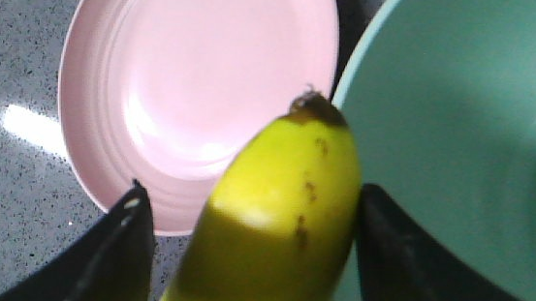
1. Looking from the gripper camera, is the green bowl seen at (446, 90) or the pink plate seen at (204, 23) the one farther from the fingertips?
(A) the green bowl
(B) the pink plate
(B)
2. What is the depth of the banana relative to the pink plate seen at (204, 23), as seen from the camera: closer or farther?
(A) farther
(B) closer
(B)
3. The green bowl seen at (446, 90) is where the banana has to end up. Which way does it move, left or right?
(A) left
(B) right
(B)
